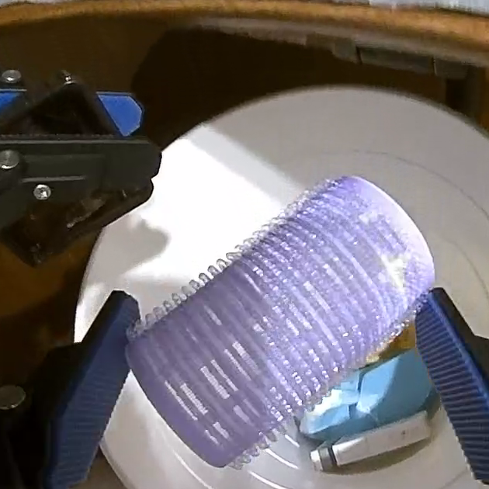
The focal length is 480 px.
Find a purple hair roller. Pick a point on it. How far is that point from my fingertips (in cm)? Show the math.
Where the fingertips would meet: at (285, 315), depth ≈ 12.9 cm
Purple hair roller: at (245, 348), depth ≈ 8.9 cm
Forward = object depth - fingertip depth = 8.9 - 12.9 = -4.0 cm
Right of the fingertips ≈ -0.8 cm
Down from the fingertips ≈ -0.4 cm
Straight-line distance = √(forward² + right² + down²) = √((-4.0)² + (-0.8)² + (-0.4)²) = 4.1 cm
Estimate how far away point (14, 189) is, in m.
0.11
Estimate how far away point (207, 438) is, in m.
0.08
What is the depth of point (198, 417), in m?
0.08
